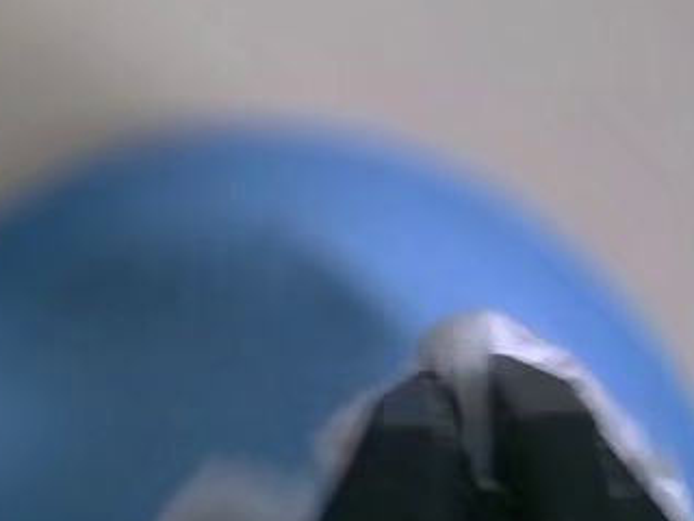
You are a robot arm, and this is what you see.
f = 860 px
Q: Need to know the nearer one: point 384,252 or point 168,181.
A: point 168,181
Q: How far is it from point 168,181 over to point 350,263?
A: approx. 4.6 centimetres
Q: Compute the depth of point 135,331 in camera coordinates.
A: approx. 15.2 centimetres
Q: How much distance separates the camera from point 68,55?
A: approx. 18.4 centimetres
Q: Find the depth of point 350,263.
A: approx. 19.0 centimetres
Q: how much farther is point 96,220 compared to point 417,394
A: approx. 7.0 centimetres
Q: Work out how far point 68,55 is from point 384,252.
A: approx. 7.9 centimetres
